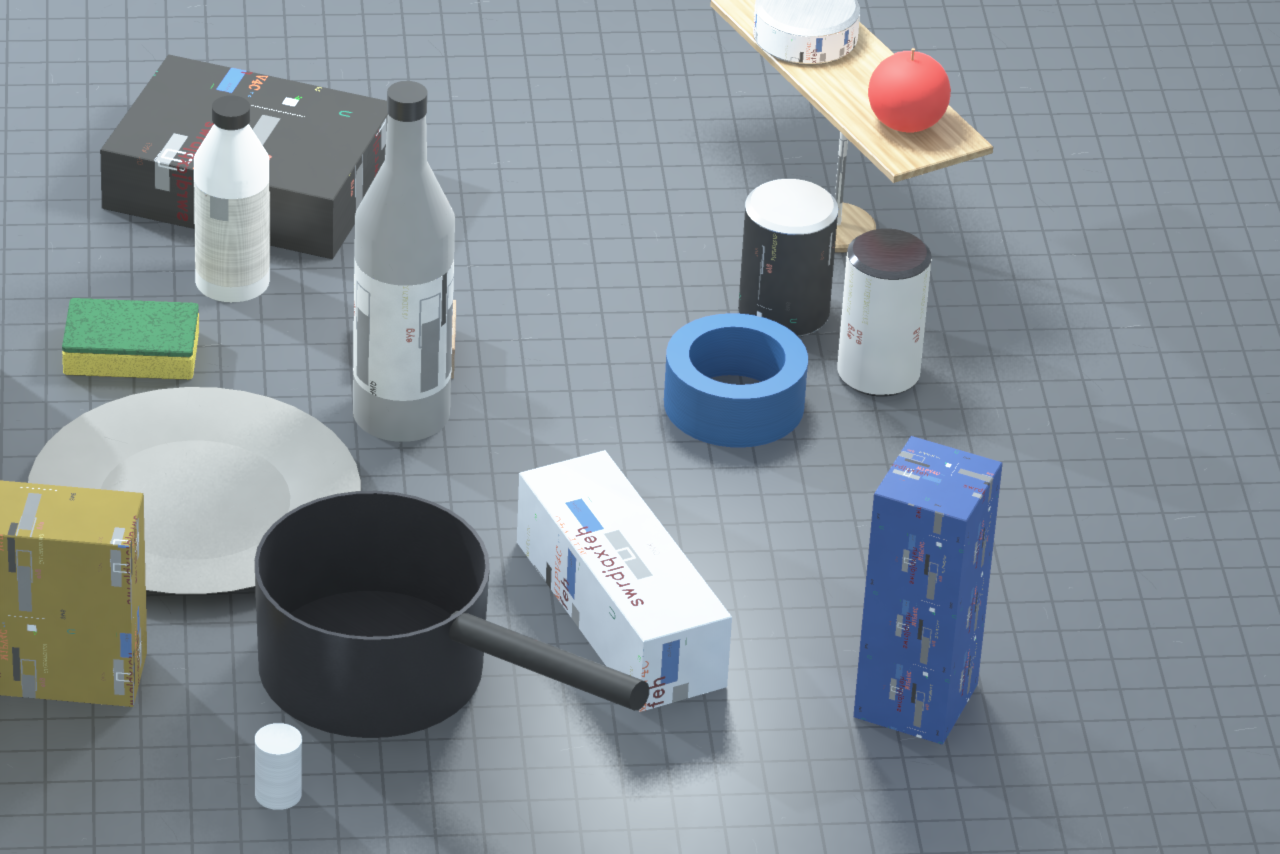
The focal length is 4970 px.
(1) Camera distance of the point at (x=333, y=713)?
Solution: 3.58m
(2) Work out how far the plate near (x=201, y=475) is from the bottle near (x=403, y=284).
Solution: 0.22m
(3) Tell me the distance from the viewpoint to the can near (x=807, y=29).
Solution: 4.00m
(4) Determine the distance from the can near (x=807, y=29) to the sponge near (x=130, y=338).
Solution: 0.60m
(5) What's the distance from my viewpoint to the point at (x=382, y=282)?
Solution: 3.77m
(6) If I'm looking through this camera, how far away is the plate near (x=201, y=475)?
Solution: 3.81m
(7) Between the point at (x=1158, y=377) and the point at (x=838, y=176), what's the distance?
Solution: 0.32m
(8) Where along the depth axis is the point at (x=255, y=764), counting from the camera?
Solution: 3.51m
